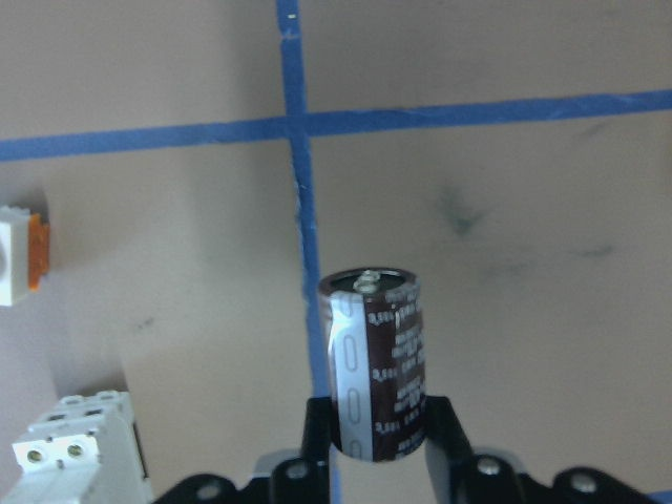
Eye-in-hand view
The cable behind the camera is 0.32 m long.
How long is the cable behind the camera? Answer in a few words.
0.32 m

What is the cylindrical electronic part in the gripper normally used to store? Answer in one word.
Charge

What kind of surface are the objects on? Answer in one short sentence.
They are on a flat, greyish-beige surface marked with crossing strips of blue tape.

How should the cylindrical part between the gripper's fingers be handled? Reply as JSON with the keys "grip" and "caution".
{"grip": "hold it gently by its sides", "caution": "do not crush it or touch its terminals"}

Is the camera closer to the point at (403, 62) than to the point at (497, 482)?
nope

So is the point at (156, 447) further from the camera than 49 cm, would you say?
nope

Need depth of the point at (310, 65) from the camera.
roughly 22.2 cm

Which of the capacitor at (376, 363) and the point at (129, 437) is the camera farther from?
the point at (129, 437)

